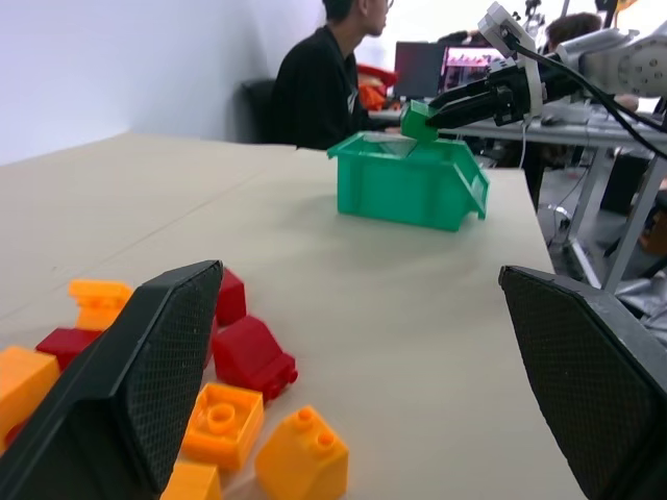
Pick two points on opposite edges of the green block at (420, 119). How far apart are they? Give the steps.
Physical size ~ 4.1 cm
Opposite edges: (420, 102), (420, 141)
Size in pixels = 141 - 102 = 39 px
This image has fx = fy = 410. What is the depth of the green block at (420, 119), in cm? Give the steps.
Depth = focal length * physical size / size in pixels = 410 * 4.1 / 39 = 43.1 cm
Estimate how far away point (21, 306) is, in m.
0.301
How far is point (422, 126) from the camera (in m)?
0.440
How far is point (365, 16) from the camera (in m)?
1.160
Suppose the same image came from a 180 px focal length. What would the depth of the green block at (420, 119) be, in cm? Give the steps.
Depth = focal length * physical size / size in pixels = 180 * 4.1 / 39 = 18.9 cm
